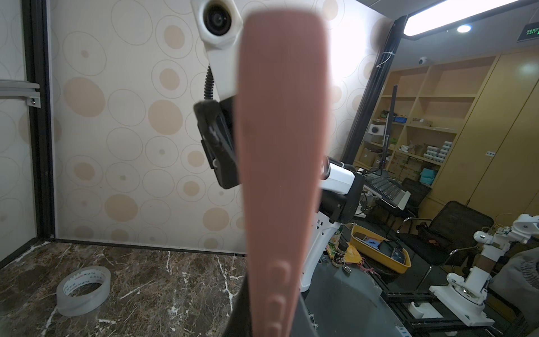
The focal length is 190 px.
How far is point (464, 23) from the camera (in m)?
0.47
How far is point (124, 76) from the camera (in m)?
0.57
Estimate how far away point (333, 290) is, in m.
0.72
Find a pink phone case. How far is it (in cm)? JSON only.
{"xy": [287, 197], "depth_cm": 5.3}
